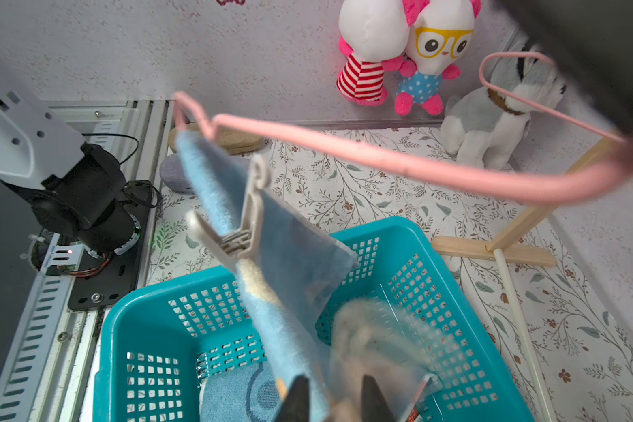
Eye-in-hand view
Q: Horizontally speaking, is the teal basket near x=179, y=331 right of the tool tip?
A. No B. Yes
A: A.
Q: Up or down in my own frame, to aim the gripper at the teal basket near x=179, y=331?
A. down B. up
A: A.
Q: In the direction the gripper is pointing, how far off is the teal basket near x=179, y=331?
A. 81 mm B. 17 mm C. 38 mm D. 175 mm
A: D.
